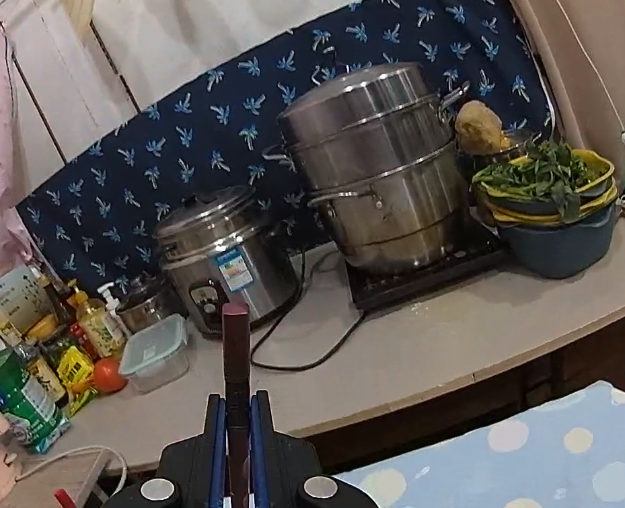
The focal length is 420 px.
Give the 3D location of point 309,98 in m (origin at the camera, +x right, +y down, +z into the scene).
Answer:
(0.003, -0.243, 0.621)

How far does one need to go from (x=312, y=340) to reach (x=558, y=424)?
427 mm

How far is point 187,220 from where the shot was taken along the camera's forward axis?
75.6cm

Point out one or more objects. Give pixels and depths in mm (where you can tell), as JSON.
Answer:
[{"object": "blue dotted cloth", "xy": [573, 499], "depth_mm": 285}, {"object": "dark red chopstick", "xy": [237, 459]}]

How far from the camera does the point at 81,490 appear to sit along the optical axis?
46.6 cm

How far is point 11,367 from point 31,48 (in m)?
0.957

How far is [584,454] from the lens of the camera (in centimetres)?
32.4

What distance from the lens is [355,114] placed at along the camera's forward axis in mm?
587

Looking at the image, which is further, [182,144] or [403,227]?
[182,144]

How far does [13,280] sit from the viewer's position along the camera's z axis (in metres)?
0.939

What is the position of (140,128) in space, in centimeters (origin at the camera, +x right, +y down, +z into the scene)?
(-41.1, -32.4, 94.1)

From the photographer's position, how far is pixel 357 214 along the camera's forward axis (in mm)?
654

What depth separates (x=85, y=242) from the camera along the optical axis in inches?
41.95

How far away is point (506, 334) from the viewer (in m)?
0.516

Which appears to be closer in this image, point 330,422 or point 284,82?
point 330,422

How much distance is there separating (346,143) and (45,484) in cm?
72.6

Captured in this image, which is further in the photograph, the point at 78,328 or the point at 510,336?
the point at 78,328

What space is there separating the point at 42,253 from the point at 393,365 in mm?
1060
